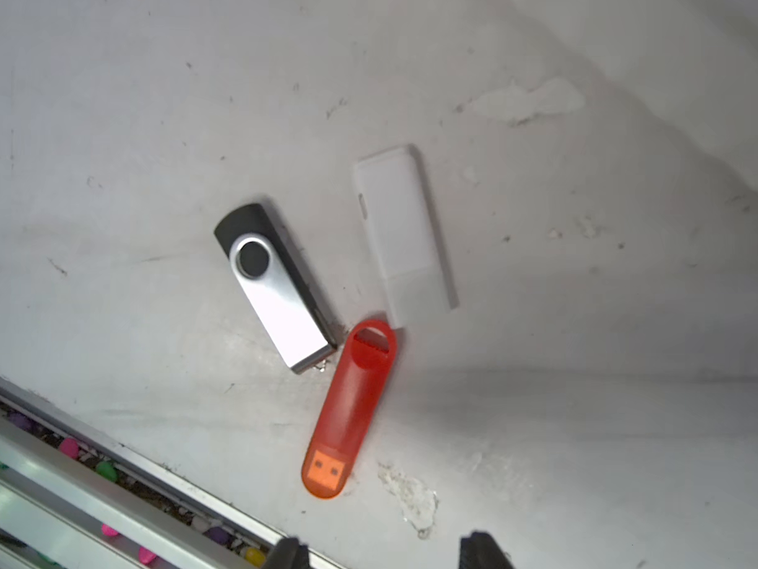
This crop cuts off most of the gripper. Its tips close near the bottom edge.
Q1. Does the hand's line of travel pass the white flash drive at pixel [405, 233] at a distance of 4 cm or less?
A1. No.

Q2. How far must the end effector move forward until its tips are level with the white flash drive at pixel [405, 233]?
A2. Approx. 6.7 cm.

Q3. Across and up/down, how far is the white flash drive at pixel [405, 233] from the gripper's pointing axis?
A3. Right: 0.6 cm and up: 5.2 cm.

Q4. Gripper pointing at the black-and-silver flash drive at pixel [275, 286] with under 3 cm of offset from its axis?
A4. No.

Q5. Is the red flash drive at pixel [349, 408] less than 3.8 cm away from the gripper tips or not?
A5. No.

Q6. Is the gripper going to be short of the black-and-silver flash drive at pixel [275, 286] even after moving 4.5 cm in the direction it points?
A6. Yes.

